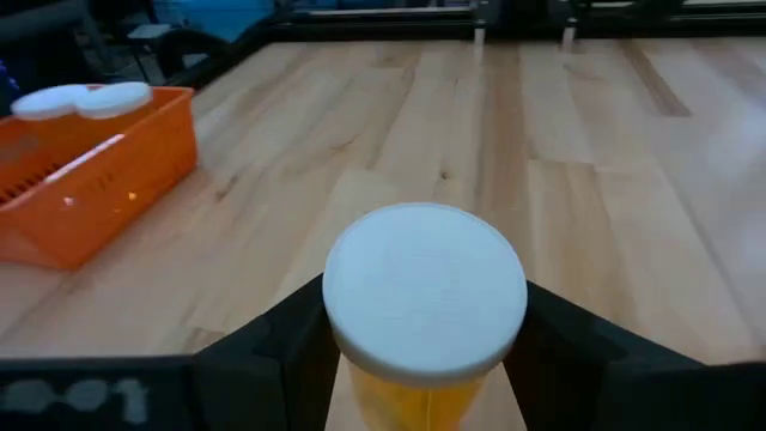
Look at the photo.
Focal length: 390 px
Along its own axes, the gripper should go toward the basket at (83,180) by 18.3 cm to the left and 0.3 cm up.
Counting only the direction the gripper points, the basket at (83,180) is ahead of the jaw tips by 11.5 cm.
Measured from the camera, the white cap at (426,298) is 7.6 cm away.
